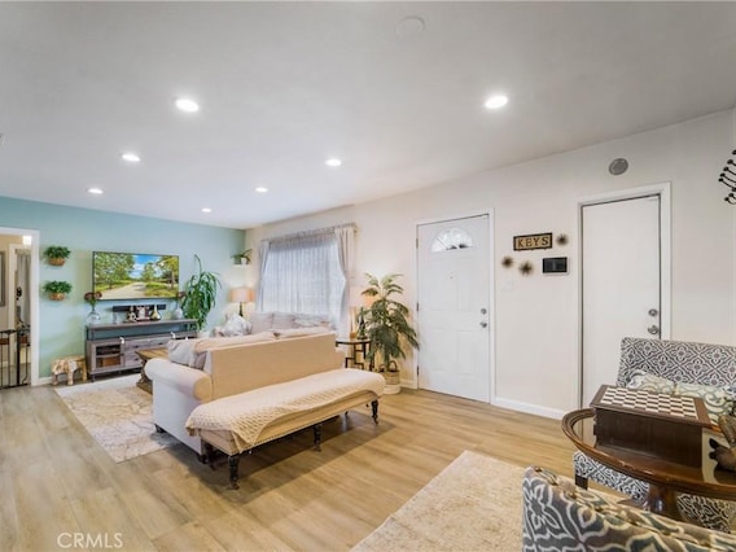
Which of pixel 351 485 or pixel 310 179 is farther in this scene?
pixel 310 179

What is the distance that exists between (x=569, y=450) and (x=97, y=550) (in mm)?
3178

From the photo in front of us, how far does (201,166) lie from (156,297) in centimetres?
346

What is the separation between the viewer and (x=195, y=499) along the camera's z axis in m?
2.16

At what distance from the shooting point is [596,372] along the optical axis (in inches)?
132

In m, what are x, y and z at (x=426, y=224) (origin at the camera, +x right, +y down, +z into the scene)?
(0.75, -0.66, 4.53)

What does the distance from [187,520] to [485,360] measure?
3146 millimetres

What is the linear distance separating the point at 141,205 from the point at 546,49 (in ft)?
17.7

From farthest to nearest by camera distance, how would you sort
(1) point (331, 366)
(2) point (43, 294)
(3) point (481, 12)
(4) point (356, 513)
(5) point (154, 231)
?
1. (5) point (154, 231)
2. (2) point (43, 294)
3. (1) point (331, 366)
4. (4) point (356, 513)
5. (3) point (481, 12)

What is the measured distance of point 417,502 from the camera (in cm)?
216

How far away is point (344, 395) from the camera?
2957mm

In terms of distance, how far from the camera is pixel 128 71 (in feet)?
6.54

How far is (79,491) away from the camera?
2206 millimetres

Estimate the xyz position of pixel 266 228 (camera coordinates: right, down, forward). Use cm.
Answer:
(-202, -94, 685)

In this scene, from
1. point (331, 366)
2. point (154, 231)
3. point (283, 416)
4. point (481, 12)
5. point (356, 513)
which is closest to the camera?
point (481, 12)

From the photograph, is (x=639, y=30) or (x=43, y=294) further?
(x=43, y=294)

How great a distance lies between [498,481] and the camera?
2.39 m

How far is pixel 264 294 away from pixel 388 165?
407 centimetres

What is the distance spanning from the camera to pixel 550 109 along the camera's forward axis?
8.50 ft

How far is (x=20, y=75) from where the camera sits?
78.2 inches

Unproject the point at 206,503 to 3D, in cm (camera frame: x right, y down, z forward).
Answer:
(-100, 140, 212)

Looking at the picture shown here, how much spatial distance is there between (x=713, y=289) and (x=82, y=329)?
745cm

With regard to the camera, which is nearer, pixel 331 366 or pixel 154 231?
pixel 331 366
